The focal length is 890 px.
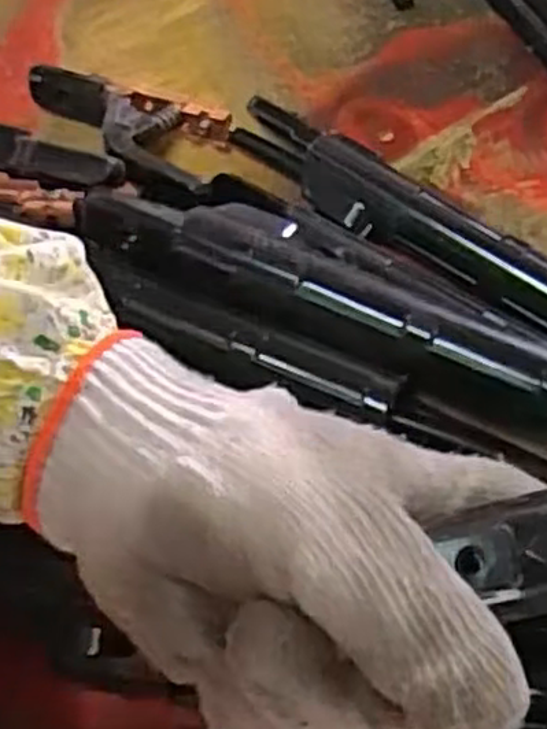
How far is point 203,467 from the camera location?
0.245m

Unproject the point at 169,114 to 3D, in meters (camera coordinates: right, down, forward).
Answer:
(-0.048, -0.115, 0.412)

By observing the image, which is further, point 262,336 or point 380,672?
point 262,336

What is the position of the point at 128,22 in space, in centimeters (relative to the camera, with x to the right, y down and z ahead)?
(-7.5, -17.4, 44.9)

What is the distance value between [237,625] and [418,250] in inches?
6.93

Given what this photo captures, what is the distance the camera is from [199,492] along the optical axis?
24.3 centimetres

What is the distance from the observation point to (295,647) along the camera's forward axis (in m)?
0.237

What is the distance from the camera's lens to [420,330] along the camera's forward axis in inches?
12.61

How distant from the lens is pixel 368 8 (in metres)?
0.429

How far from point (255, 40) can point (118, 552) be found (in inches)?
10.73

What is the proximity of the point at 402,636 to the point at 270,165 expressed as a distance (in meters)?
0.243

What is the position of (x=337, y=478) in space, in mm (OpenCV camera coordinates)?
(18, 28, 243)

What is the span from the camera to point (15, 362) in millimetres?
274

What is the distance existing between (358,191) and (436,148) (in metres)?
0.058

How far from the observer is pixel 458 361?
0.316 meters

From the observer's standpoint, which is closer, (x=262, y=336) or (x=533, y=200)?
(x=262, y=336)

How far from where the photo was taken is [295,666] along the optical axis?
237 millimetres

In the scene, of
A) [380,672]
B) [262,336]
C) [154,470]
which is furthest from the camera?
[262,336]

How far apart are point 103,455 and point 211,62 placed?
24.3 centimetres

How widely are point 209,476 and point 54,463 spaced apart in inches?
1.99

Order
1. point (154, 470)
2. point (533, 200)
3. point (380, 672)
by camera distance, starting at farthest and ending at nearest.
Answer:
point (533, 200), point (154, 470), point (380, 672)

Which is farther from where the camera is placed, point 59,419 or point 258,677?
point 59,419

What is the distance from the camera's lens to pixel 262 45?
433 mm
